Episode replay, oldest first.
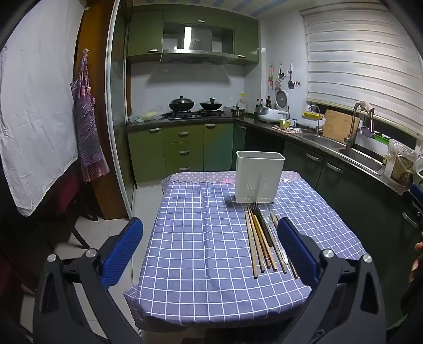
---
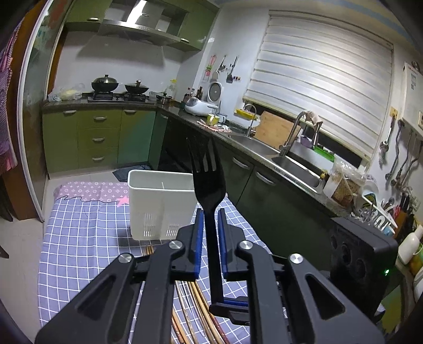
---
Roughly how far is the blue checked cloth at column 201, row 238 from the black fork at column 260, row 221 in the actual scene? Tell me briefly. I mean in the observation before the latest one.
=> Roughly 17.7 centimetres.
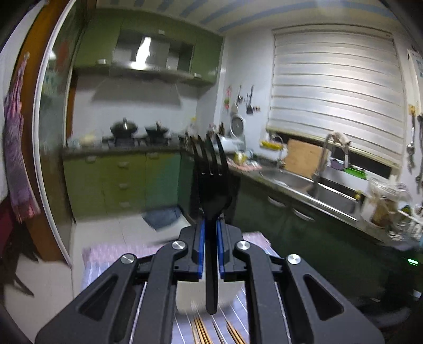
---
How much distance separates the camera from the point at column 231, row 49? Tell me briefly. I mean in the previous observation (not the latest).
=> Close to 151.0 centimetres.
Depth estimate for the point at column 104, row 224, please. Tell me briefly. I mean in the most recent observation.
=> Somewhere near 145.3 centimetres.
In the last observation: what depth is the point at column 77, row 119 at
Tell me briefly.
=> 137.6 centimetres from the camera.
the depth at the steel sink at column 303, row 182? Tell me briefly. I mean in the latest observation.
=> About 105.7 centimetres.
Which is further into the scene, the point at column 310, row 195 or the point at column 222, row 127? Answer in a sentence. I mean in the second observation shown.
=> The point at column 222, row 127 is deeper.
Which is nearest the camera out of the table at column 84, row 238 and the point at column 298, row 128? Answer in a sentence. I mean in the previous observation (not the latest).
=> The table at column 84, row 238 is closest.
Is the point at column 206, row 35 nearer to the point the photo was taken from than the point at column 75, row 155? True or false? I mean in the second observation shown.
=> False
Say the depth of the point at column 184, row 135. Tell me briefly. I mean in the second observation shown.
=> Depth: 135.6 centimetres.
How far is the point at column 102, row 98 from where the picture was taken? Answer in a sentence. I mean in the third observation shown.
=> I'd estimate 148.8 centimetres.
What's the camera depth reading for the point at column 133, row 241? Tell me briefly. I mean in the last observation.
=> Approximately 134.8 centimetres.
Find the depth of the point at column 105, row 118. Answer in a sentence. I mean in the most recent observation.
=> Its depth is about 159.8 centimetres.
